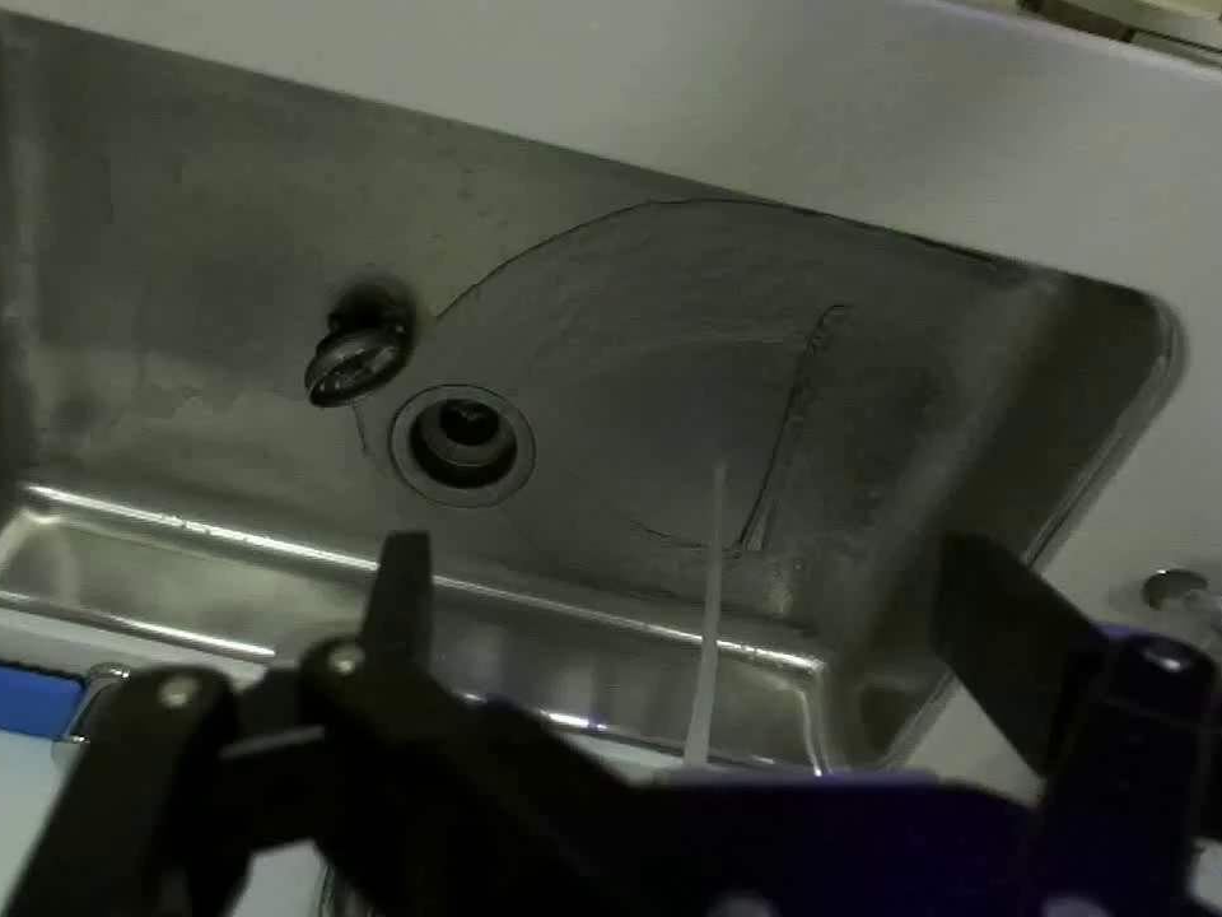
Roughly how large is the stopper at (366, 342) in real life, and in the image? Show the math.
Actual size: about 10.0 cm
Endpoints: (341, 406), (392, 279)
Size in pixels = sqrt((392 - 341)^2 + (406 - 279)^2) = 137 px
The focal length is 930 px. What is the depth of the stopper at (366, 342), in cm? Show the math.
Depth = focal length * actual size / size in pixels = 930 * 10.0 / 137 = 67.9 cm
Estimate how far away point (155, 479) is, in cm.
76.5
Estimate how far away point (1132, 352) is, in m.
0.514
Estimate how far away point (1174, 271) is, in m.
0.453
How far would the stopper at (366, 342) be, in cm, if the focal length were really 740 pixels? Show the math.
Depth = focal length * actual size / size in pixels = 740 * 10.0 / 137 = 54.0 cm
